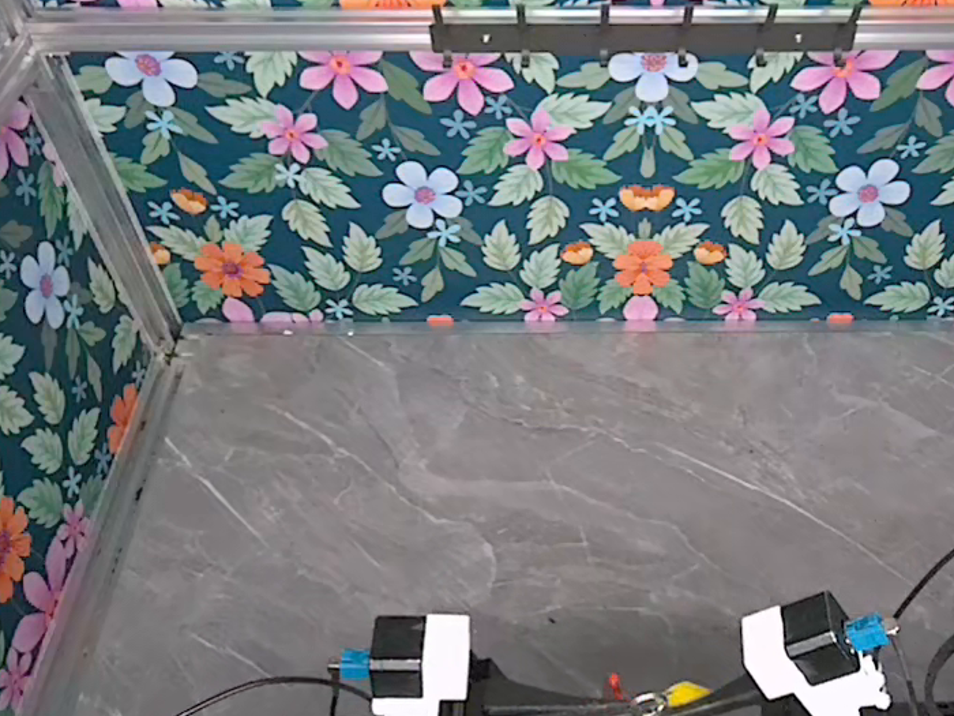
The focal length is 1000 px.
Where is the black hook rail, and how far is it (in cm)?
(608, 36), 94.5 cm
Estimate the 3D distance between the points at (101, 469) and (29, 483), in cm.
13.6
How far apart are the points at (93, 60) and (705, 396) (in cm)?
72.9
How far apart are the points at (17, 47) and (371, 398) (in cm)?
48.6
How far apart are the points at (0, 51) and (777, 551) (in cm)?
89.0
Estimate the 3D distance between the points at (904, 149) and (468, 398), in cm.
55.8
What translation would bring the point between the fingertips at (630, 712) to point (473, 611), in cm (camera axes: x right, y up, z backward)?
-13.8, -3.7, -47.0
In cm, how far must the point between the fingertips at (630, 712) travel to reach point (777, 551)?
54.1
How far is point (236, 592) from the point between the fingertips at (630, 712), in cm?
61.2
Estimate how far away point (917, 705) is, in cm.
51.6
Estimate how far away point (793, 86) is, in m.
1.02
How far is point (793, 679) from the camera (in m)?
0.46
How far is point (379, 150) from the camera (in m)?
1.07
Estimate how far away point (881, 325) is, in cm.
126.1
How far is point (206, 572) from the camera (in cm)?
101.7
